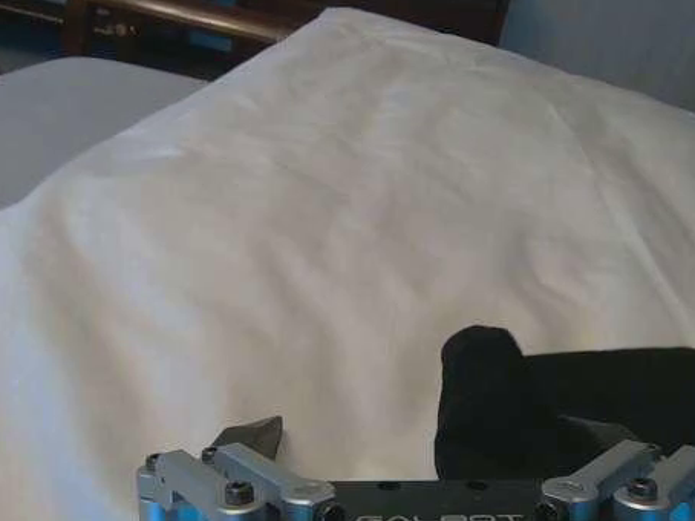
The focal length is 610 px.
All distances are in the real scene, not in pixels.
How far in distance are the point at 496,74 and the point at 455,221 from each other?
24.21 inches

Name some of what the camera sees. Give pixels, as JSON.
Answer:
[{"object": "shirt", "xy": [486, 382]}]

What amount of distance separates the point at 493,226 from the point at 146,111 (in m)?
0.799

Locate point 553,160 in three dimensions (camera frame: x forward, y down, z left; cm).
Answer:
(57.2, -9.6, -19.8)

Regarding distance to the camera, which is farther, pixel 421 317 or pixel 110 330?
pixel 421 317

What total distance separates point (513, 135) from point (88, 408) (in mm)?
520

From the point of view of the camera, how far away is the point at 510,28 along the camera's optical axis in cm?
303.4

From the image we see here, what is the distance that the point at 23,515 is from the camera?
0.173 metres

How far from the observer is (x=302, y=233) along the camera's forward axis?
338mm

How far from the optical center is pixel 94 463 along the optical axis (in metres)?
0.190

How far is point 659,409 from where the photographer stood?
246 mm

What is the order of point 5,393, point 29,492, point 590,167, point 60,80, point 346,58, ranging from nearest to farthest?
point 29,492, point 5,393, point 590,167, point 346,58, point 60,80

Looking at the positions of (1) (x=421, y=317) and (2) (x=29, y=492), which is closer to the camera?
(2) (x=29, y=492)

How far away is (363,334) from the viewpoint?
272 mm

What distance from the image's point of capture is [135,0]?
4.277 feet

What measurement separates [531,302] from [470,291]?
36 mm

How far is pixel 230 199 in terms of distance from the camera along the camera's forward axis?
36.2 cm

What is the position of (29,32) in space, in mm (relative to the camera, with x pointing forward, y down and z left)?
(2988, -1068, 1489)
